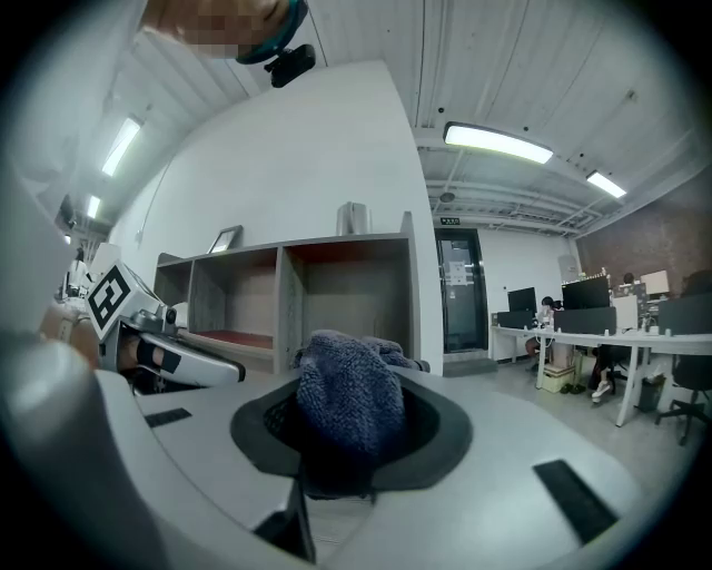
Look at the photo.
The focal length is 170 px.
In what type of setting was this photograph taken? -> An indoor office or workspace
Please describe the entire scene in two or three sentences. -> A dark blue, textured cloth is positioned at the centre of a grey gripper in the foreground, with a grey shelving unit standing against a white wall behind it. To the left is a device bearing a black-and-white square marker. On the right, an office area contains white desks, dark monitors and seated people beneath bright ceiling lights.
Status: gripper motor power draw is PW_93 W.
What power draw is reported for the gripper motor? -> PW_93 W
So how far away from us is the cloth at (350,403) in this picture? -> approximately 0.07 metres
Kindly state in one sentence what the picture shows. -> The picture shows a wide-angle view from a gripper with a dark blue cloth in front of it, inside an office with shelves, desks and monitors.
